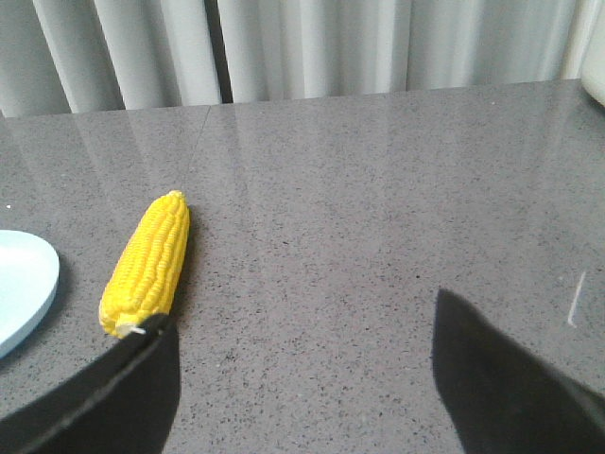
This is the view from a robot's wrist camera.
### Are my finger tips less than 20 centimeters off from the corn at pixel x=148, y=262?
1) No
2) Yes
1

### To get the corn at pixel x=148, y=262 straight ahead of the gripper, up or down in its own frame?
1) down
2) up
1

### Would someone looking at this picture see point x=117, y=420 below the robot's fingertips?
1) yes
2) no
1

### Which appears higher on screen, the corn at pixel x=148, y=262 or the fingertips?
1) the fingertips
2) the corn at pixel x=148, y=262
2

